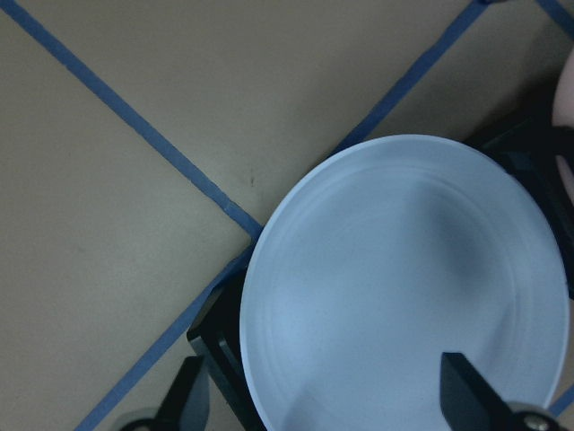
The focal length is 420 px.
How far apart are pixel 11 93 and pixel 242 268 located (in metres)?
0.186

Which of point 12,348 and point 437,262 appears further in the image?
point 12,348

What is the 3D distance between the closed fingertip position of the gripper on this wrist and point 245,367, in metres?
0.063

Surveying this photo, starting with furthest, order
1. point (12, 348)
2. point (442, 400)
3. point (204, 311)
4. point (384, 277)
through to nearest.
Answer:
point (12, 348) > point (384, 277) > point (204, 311) > point (442, 400)

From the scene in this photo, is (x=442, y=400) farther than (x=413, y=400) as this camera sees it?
No

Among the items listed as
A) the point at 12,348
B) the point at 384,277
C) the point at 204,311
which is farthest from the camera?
the point at 12,348

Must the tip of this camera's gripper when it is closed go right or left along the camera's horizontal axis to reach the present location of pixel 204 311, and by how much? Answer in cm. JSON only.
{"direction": "left", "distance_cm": 6.0}

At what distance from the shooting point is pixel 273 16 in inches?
10.27

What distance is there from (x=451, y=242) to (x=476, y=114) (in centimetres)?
8.6

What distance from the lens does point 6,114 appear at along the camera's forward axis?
0.267 meters

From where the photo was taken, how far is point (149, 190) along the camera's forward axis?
27.5cm

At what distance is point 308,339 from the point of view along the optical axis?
0.251 metres

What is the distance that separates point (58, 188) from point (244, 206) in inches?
4.83

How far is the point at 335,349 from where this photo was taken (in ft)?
0.843

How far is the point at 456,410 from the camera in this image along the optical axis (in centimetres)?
12.3

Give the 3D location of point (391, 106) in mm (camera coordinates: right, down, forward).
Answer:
(66, -72, 269)

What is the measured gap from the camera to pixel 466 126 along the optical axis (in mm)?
272

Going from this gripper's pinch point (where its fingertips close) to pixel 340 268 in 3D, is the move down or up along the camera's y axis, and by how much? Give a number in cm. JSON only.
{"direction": "up", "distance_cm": 2.6}

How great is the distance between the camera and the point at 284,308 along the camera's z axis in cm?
24.5

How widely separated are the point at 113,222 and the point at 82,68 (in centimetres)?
10.0

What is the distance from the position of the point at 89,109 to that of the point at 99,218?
71 mm

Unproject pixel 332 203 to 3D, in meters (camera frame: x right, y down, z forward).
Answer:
(0.025, -0.008, 0.240)

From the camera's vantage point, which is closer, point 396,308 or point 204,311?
point 204,311

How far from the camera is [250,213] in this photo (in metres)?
0.278

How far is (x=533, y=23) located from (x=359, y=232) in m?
0.174

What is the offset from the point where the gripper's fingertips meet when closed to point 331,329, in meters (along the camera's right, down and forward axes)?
(0.014, 0.012, 0.097)

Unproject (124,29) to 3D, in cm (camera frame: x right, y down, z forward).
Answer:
(-10.4, -11.8, 26.1)
